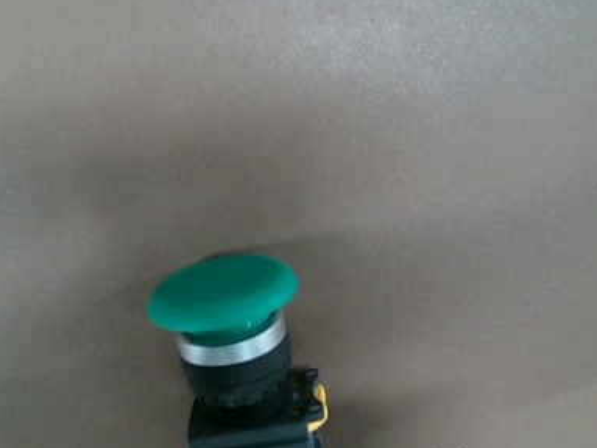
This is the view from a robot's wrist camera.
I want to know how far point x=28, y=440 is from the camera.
I'd say 7.4 inches.
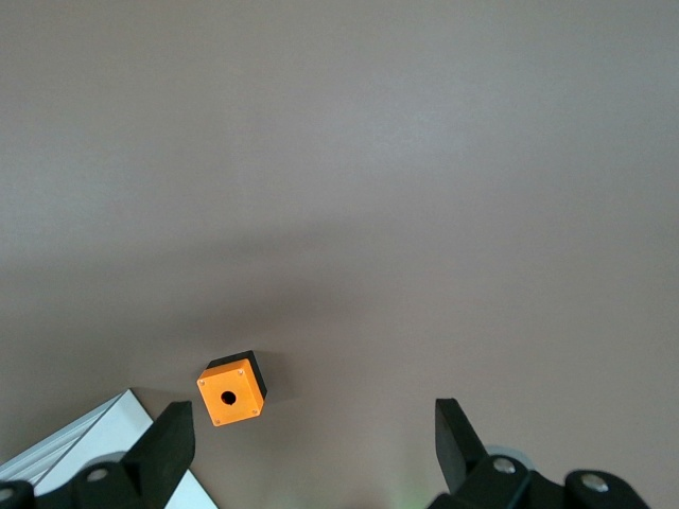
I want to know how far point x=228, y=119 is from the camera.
I'd say 22.7 inches.
